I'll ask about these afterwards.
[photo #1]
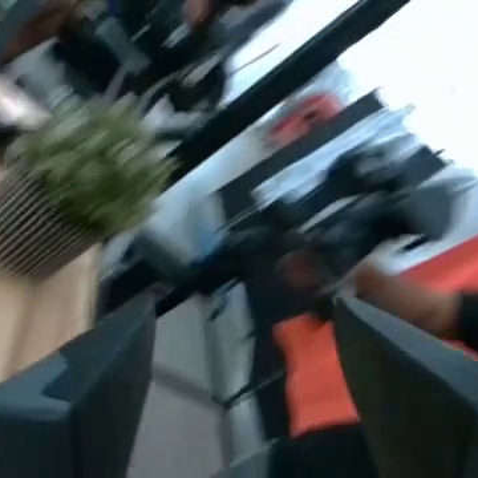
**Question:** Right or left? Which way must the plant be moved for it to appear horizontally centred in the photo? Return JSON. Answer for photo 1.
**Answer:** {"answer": "right"}

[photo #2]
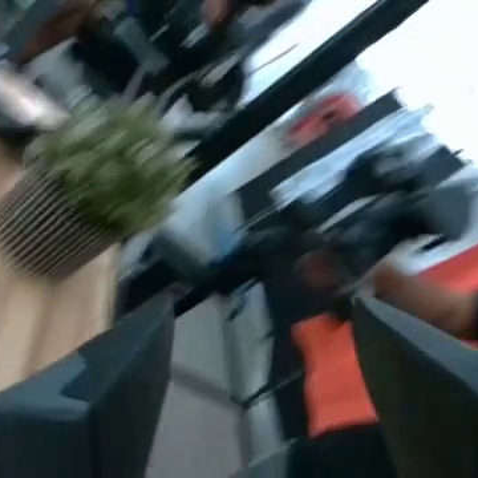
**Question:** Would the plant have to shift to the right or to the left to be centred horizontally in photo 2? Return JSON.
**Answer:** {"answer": "right"}

